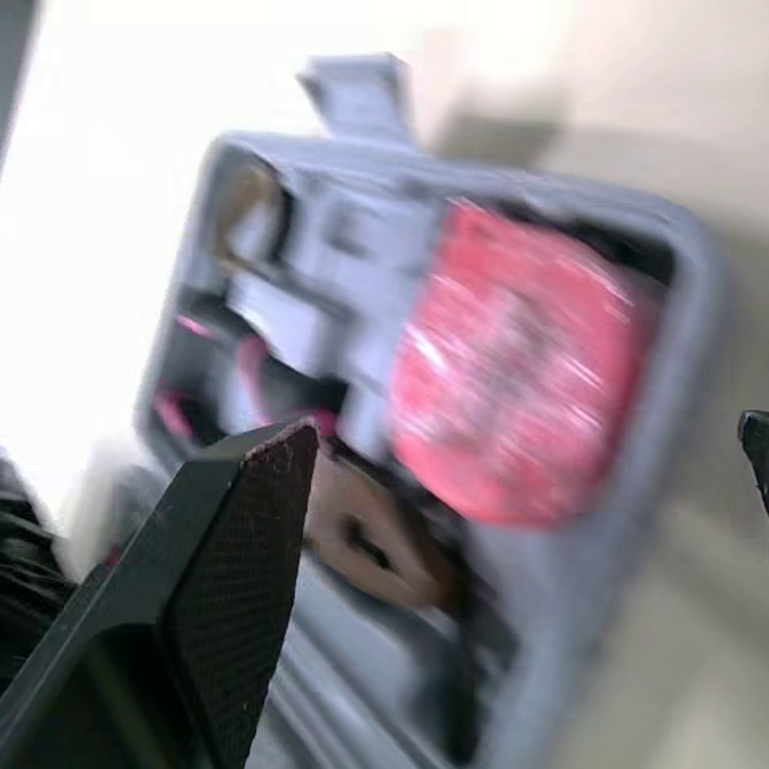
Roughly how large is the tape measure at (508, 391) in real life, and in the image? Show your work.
Actual size ~ 5.6 cm
Endpoints: (461, 513), (568, 237)
Size in pixels = sqrt((568 - 461)**2 + (513 - 237)**2) = 296 px
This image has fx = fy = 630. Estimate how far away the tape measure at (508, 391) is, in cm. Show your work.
Distance = focal length * actual size / size in pixels = 630 * 5.6 / 296 = 11.9 cm
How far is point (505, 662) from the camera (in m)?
0.121
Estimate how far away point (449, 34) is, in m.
0.174
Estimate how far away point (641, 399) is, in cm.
10.6
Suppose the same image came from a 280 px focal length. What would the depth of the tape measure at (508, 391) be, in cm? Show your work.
Distance = focal length * actual size / size in pixels = 280 * 5.6 / 296 = 5.3 cm
